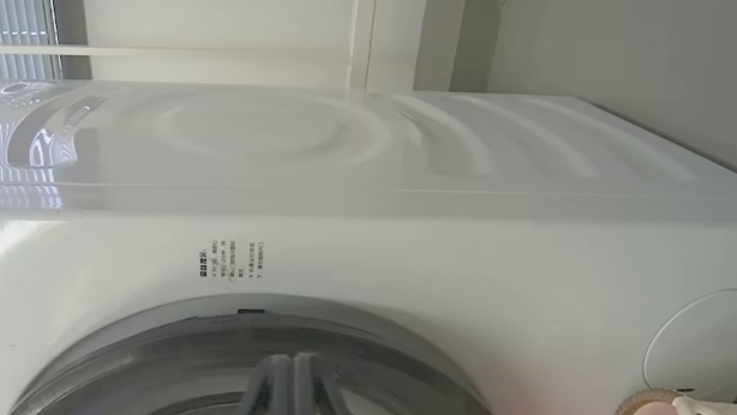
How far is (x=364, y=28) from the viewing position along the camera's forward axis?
3.549 ft

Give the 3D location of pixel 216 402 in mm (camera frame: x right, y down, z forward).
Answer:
(-113, 148, 420)

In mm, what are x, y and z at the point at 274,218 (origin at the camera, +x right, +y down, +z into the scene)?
(-62, 8, 390)

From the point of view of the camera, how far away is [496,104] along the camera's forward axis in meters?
0.718

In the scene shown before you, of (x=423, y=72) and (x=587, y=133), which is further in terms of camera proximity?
(x=423, y=72)

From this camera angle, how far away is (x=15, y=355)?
395mm

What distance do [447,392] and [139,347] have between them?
0.217 meters

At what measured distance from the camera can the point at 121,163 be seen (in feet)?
1.450

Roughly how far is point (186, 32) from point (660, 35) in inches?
29.89

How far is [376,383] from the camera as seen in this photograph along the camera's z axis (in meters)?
0.408

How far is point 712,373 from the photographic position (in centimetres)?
50.7

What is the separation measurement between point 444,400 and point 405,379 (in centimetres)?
3.5

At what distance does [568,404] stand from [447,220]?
0.210 m

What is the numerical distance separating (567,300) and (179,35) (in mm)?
882

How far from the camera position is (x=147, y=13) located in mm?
1052

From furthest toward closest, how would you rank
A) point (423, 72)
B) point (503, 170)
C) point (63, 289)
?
point (423, 72) → point (503, 170) → point (63, 289)

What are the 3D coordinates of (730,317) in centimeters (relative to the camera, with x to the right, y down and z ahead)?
(27.8, 8.7, 48.6)

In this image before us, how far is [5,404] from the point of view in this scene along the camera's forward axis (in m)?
0.411

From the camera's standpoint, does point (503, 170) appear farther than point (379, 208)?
Yes

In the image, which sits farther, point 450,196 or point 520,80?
point 520,80

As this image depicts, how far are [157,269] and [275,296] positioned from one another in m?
0.085

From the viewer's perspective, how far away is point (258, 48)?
1.110m

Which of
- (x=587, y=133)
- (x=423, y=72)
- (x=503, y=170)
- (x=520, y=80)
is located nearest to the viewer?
(x=503, y=170)
